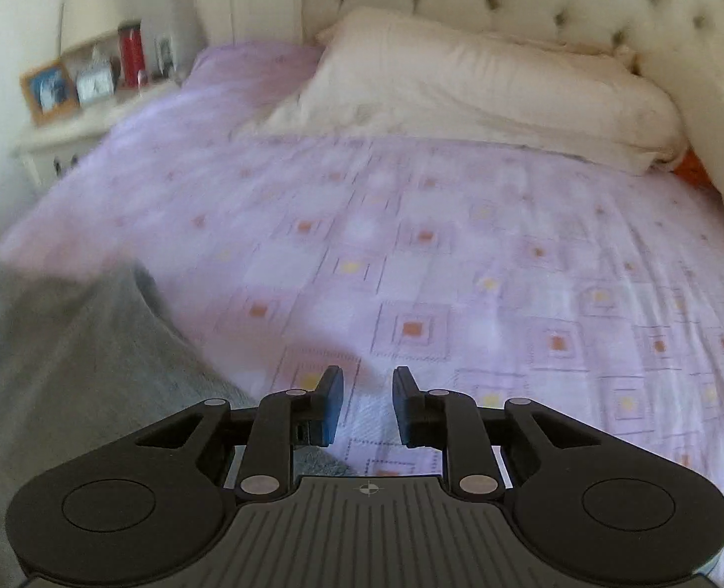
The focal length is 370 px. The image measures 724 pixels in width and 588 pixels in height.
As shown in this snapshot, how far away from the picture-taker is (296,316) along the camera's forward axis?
17.4 cm

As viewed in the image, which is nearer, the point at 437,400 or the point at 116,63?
the point at 437,400

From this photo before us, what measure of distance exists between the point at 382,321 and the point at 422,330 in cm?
1.9

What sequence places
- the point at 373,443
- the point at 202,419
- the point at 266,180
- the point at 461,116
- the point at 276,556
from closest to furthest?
the point at 276,556 → the point at 202,419 → the point at 373,443 → the point at 266,180 → the point at 461,116

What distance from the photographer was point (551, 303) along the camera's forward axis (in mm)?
186

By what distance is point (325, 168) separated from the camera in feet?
0.979

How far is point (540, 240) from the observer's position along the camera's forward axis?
0.234 m

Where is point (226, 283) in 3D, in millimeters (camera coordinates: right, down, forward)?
(-72, -6, 191)

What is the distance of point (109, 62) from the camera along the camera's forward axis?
660mm

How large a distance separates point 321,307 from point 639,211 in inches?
12.67

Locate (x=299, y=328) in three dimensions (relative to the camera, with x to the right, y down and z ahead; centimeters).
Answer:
(-2.8, 1.5, 16.9)

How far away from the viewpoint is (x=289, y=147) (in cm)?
33.6

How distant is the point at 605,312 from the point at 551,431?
0.470 ft

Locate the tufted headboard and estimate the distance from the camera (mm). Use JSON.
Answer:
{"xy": [570, 4], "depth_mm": 513}

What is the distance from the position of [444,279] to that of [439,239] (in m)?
0.036

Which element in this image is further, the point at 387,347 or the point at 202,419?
the point at 387,347

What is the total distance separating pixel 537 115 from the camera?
39.2 centimetres

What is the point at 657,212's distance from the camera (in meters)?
0.293
